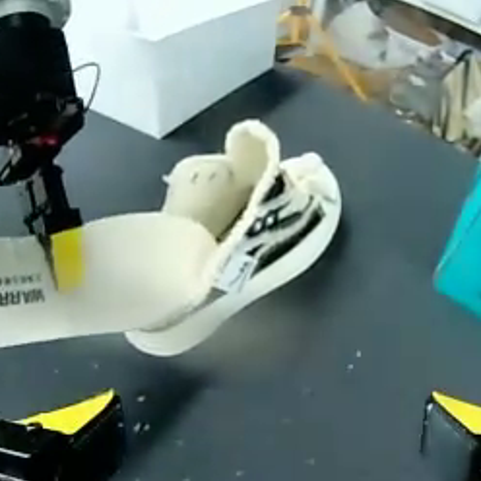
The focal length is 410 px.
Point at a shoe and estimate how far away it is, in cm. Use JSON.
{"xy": [268, 210], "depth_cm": 31.6}
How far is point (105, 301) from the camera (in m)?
0.258
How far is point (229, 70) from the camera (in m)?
0.564
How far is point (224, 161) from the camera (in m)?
0.342
